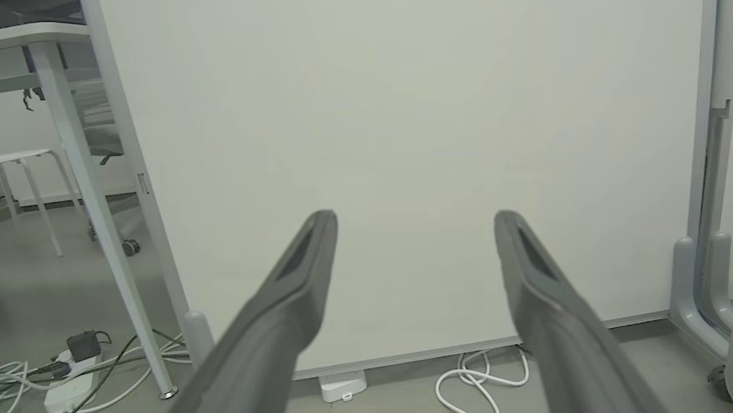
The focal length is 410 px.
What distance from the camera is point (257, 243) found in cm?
76.3

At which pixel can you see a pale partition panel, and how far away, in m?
(411, 112), 0.674 m

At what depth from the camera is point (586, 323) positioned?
0.07 metres

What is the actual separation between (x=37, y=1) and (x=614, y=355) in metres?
1.07

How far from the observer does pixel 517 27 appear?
24.46 inches

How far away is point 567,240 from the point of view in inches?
28.92

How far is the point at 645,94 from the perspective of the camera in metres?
0.64

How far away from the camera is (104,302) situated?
153.8 centimetres

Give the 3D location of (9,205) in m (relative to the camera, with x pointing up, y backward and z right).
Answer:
(0.012, -3.010, -2.348)

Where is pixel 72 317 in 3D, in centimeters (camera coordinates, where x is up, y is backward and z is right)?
(-35.6, -146.0, -94.0)

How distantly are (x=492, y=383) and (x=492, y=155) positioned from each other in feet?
1.50

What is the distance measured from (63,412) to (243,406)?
1.18 m

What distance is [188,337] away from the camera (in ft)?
2.68

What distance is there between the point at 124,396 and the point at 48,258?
4.664 ft

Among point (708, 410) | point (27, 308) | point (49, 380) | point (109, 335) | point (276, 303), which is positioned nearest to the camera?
point (276, 303)

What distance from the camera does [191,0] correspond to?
640 millimetres

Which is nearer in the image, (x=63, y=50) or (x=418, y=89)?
(x=418, y=89)

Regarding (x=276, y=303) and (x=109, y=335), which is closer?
(x=276, y=303)
